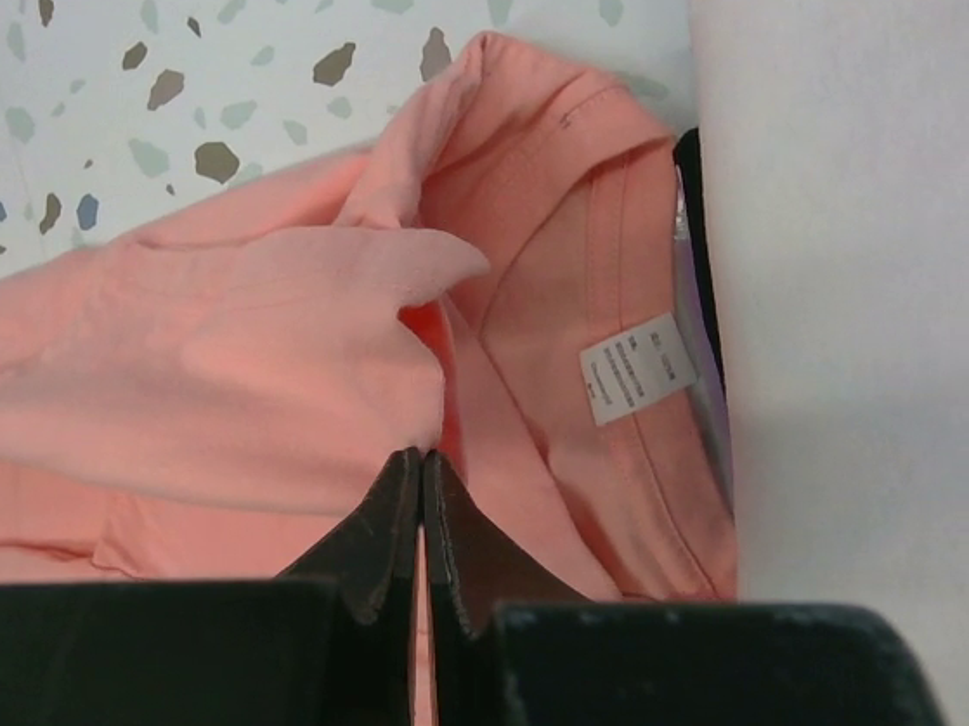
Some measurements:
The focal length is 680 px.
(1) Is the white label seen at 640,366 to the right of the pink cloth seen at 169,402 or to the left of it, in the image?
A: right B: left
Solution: A: right
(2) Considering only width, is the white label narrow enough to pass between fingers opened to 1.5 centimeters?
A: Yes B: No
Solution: B: No
